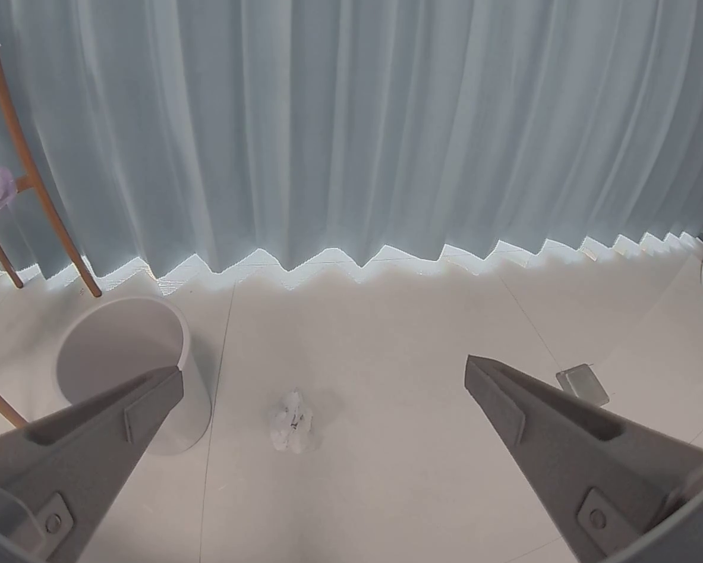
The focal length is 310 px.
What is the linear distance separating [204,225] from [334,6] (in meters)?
0.570

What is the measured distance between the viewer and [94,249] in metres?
0.682

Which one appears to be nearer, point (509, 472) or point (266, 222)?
point (509, 472)

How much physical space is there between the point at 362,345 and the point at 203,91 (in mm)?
639

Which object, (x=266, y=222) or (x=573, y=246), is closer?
(x=266, y=222)

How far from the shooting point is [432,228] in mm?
819

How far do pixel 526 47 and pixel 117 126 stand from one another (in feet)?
2.985

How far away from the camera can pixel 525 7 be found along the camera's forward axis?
436 millimetres

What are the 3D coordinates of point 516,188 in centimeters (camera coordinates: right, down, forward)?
(44.7, -23.2, 74.9)

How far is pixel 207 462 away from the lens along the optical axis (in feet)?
1.636

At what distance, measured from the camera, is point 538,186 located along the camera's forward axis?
0.756 meters

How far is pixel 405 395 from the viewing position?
622 mm

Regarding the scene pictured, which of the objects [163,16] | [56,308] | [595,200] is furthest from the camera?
[595,200]

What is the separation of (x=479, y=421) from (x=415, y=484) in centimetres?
17.8

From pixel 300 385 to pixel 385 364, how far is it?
183 mm

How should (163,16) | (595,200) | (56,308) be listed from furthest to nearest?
(595,200)
(56,308)
(163,16)

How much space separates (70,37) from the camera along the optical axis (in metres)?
0.356

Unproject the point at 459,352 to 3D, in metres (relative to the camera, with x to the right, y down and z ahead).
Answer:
(0.244, 0.165, 0.693)

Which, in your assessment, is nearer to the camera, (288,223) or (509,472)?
(509,472)

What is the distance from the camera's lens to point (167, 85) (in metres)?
0.481

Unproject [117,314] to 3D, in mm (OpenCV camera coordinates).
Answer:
(-409, 74, 462)

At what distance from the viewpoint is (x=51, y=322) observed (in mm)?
625

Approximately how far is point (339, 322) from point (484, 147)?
1.800ft
